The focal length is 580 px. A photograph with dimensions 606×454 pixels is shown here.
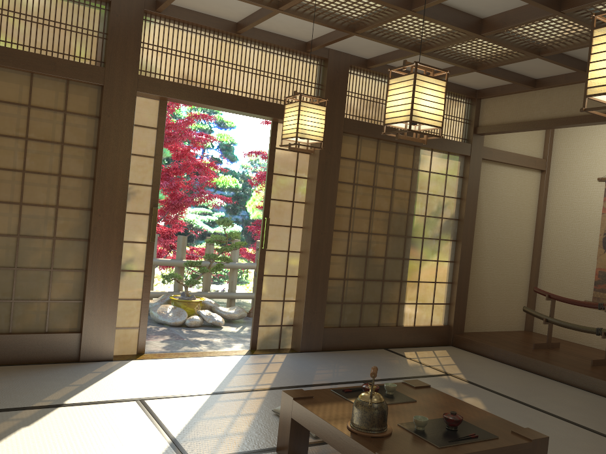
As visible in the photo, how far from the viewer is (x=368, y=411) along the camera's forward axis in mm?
2705

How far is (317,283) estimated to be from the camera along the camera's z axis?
575cm

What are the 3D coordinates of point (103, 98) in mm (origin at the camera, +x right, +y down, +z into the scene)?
(-1584, -1024, 4643)

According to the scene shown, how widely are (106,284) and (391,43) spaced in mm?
3155

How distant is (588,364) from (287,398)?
3933mm

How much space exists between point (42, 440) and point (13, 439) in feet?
0.48

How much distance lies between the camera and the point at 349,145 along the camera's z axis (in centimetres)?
595

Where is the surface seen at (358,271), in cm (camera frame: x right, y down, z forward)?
(59, 47, 611)

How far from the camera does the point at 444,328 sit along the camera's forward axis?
22.0 feet

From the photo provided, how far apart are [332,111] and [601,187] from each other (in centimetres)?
347

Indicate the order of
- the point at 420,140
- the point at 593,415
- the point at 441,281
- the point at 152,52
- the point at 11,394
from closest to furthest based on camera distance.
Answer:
the point at 420,140, the point at 11,394, the point at 593,415, the point at 152,52, the point at 441,281

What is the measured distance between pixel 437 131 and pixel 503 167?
1160 mm

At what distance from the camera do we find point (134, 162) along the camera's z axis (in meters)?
4.99

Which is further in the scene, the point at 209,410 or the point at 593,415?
the point at 593,415

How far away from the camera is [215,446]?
3.25 m

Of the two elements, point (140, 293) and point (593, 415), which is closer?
point (593, 415)

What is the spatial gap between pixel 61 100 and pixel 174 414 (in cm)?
259

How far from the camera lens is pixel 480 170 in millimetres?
6889

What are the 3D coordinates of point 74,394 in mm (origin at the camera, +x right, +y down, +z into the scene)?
(-1526, 1122, 3887)

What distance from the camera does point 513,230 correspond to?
724cm

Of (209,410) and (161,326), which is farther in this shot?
(161,326)

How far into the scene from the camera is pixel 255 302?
5640mm

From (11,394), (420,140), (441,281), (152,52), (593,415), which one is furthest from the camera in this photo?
(441,281)
